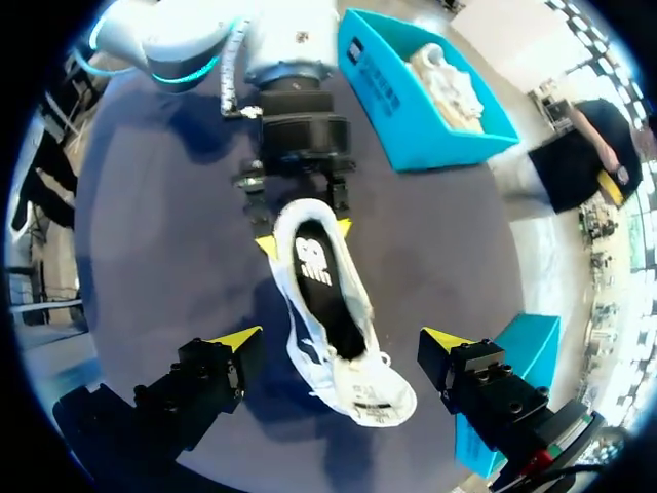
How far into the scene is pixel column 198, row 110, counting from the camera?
25.9 cm.
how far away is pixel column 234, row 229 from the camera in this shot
26.7 cm.
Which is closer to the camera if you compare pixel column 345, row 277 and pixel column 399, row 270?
Pixel column 345, row 277.
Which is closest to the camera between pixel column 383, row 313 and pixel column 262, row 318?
Pixel column 262, row 318.
